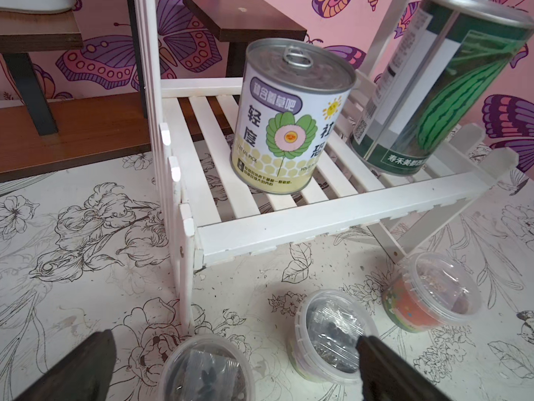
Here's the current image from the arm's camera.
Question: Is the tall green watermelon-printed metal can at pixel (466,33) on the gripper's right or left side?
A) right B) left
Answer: A) right

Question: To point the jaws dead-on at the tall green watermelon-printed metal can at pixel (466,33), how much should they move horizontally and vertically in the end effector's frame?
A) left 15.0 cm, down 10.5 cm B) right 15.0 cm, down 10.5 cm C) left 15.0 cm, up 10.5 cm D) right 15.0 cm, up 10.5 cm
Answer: D) right 15.0 cm, up 10.5 cm

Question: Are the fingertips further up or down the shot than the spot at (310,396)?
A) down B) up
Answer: B) up

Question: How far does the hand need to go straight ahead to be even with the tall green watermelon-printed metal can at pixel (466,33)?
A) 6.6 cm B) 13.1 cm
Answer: B) 13.1 cm

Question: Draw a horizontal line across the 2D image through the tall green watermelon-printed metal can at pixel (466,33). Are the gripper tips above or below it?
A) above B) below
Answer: B) below

